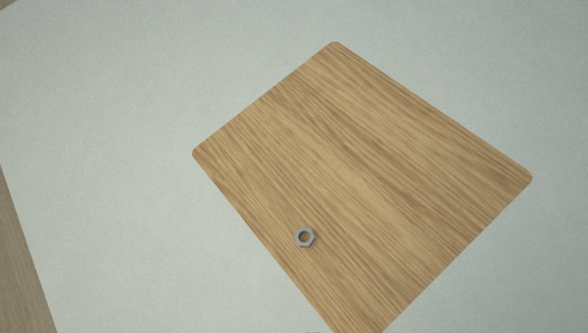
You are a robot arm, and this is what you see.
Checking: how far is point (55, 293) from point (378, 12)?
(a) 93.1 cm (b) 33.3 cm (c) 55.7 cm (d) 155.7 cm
(c)
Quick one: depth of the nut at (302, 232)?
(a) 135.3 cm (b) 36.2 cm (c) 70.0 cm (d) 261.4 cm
(b)
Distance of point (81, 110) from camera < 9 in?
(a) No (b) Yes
(a)
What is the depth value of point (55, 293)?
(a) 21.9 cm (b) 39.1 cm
(b)
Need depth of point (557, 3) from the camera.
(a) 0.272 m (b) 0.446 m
(b)
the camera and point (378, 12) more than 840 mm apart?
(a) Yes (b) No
(b)
